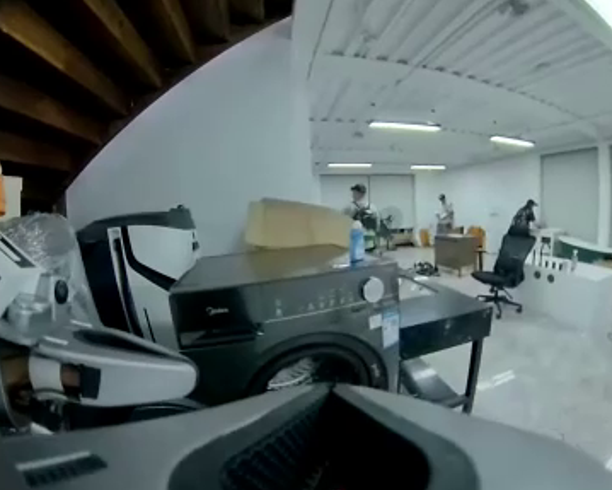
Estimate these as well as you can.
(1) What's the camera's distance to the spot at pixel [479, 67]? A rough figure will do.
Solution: 84 inches
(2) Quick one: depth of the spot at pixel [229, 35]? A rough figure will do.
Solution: 58 inches
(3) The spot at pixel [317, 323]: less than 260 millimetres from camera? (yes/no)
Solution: no
